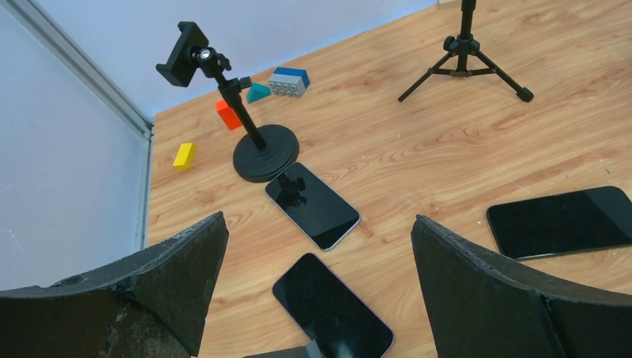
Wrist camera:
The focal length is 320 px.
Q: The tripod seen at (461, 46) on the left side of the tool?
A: no
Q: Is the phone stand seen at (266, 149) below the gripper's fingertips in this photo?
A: no
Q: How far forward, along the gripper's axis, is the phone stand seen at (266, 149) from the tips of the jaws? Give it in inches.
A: approximately 11.3 in
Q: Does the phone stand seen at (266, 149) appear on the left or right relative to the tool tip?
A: left
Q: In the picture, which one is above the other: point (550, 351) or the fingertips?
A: the fingertips
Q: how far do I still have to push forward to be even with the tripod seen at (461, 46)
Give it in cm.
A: approximately 37.2 cm
